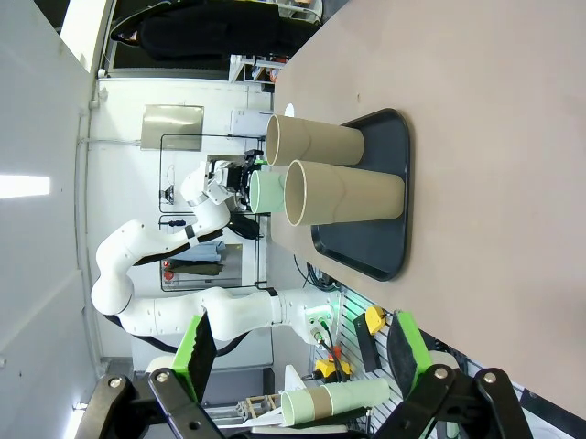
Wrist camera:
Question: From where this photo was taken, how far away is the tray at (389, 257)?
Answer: 0.49 metres

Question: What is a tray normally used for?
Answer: A tray is normally used for carrying or holding items together.

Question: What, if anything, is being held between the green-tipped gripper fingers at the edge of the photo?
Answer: Nothing

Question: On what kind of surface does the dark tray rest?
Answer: A plain beige tabletop

